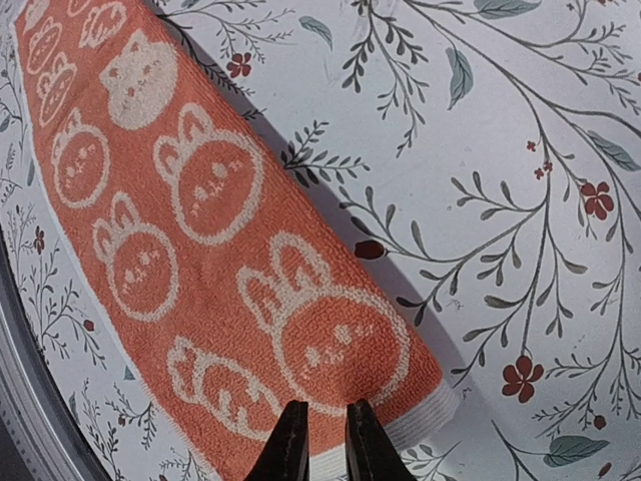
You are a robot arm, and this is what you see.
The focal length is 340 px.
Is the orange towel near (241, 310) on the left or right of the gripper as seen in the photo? left
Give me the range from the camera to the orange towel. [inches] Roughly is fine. 5 inches
